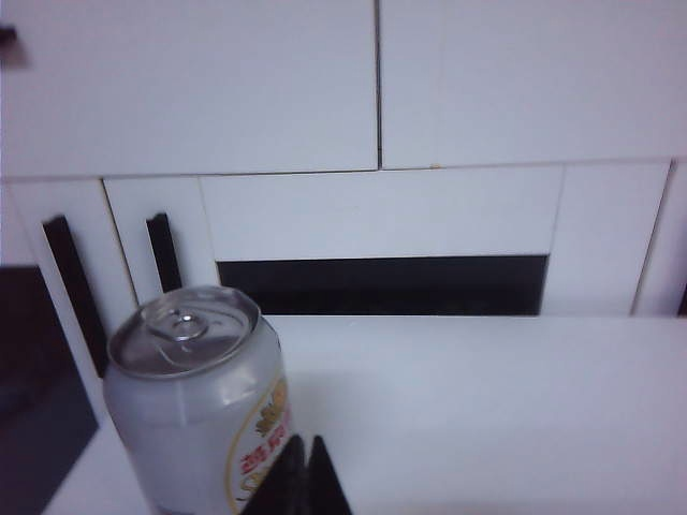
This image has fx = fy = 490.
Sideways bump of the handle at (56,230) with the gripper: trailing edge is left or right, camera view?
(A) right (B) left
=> (A)
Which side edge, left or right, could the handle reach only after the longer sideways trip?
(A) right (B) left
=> (A)
